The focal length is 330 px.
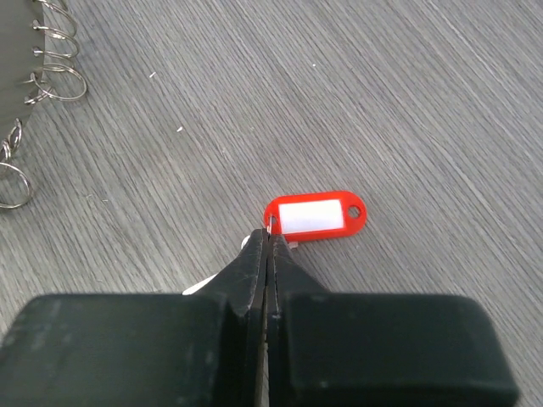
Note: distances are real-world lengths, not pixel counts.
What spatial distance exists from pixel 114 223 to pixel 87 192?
0.02 m

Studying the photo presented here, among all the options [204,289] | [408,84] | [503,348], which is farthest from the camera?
[408,84]

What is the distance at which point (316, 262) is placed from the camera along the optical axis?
0.504ft

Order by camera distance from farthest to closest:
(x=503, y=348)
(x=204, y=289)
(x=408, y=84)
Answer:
(x=408, y=84) → (x=503, y=348) → (x=204, y=289)

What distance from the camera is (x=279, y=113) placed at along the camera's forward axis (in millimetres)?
170

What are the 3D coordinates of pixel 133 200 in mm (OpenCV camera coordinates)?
(-66, -1, 158)

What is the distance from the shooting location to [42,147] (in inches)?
6.39

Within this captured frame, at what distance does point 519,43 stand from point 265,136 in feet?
0.50

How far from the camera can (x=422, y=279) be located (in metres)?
0.15

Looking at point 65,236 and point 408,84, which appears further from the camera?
point 408,84

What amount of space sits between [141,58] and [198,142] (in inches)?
2.28

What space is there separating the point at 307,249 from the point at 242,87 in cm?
9.0

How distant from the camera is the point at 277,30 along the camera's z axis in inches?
7.15

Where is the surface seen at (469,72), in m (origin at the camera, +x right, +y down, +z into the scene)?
(0.107, -0.071, 0.179)

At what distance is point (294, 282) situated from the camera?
91 mm

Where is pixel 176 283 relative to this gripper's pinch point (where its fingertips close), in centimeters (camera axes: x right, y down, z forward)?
(-4.0, 1.8, 0.0)

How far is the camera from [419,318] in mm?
33

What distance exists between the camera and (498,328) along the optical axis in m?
0.15

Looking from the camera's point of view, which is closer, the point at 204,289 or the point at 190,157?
the point at 204,289

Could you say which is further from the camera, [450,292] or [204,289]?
[450,292]

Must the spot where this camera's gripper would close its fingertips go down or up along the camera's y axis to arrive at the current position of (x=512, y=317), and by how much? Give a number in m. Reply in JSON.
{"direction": "down", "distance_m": 0.034}

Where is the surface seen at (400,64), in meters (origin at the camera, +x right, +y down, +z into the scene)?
(0.070, -0.076, 0.179)

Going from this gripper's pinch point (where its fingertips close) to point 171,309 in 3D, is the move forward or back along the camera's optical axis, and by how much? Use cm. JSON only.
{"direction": "back", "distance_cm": 11.6}

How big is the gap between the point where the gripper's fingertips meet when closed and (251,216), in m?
0.02

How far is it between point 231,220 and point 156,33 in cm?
11.1

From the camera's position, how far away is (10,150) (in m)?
0.16
